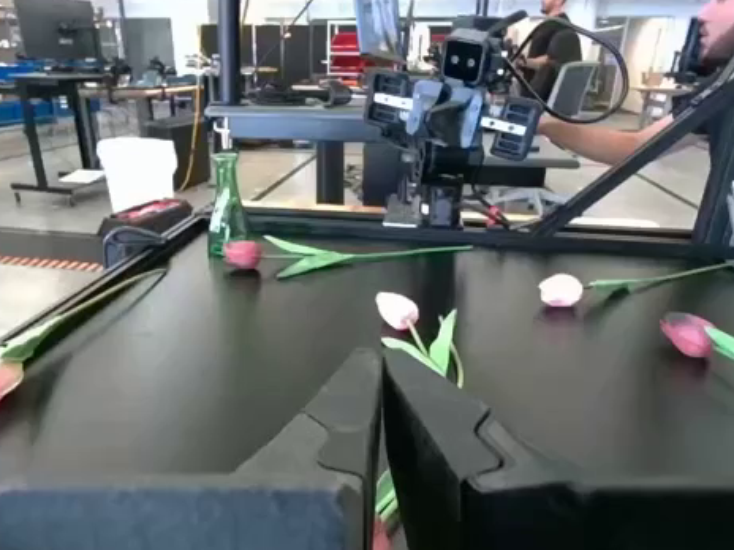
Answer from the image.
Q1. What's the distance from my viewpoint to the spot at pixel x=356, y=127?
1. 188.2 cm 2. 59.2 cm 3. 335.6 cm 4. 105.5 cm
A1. 4. 105.5 cm

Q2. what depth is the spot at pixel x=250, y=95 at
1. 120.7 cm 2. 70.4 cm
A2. 1. 120.7 cm

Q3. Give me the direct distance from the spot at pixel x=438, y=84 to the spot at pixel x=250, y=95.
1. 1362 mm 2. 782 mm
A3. 2. 782 mm

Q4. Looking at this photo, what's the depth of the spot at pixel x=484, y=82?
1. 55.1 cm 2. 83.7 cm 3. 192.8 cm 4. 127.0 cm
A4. 1. 55.1 cm

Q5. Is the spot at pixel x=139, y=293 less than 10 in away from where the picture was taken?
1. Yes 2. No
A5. 2. No

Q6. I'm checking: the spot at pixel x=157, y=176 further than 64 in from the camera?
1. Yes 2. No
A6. 1. Yes

